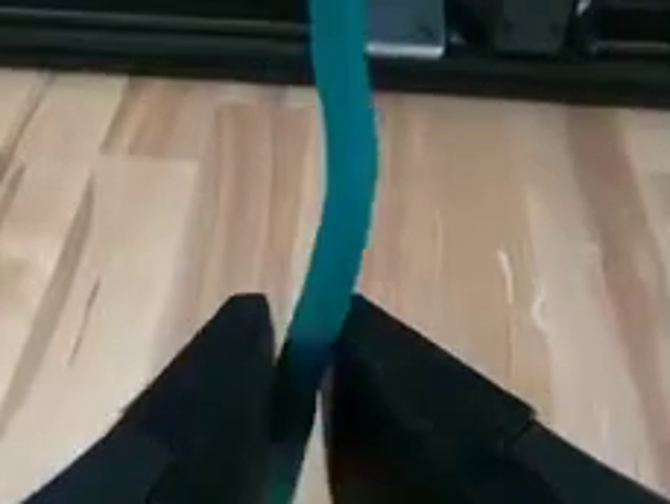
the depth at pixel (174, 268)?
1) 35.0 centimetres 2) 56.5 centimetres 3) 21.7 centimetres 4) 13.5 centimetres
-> 1) 35.0 centimetres
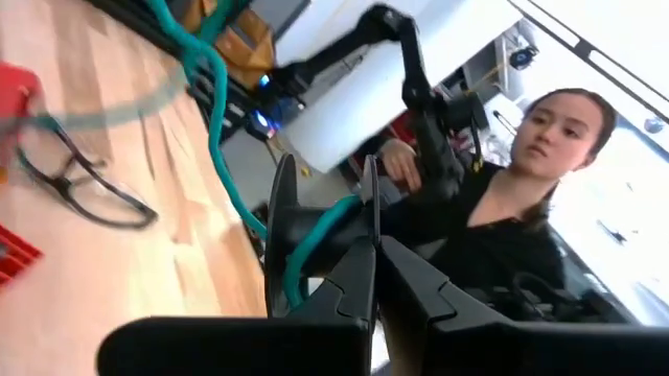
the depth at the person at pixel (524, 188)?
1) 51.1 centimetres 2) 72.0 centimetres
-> 2) 72.0 centimetres
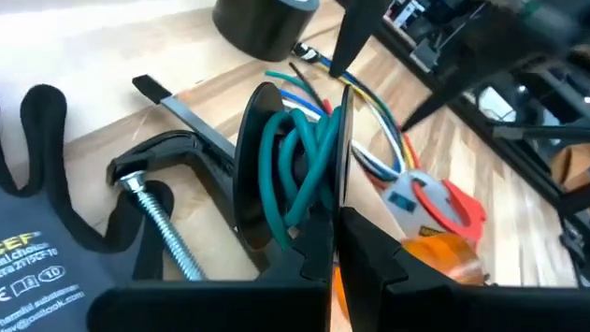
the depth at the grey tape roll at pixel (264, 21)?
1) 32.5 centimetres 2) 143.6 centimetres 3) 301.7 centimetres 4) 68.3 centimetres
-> 1) 32.5 centimetres
